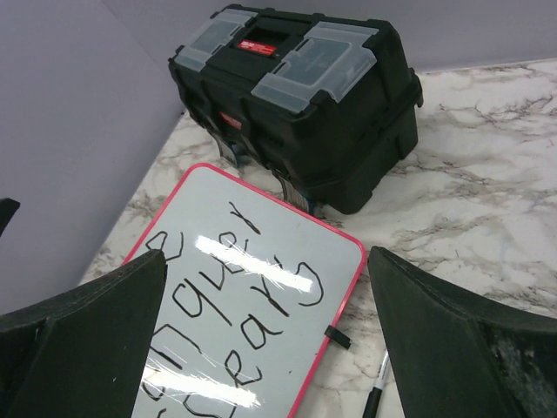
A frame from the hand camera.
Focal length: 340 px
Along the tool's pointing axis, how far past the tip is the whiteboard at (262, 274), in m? 0.142
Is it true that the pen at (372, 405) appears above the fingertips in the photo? no
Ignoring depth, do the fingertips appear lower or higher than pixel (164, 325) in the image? higher
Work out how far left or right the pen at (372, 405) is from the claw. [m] 0.108 to the right
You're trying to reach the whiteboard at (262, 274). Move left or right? left
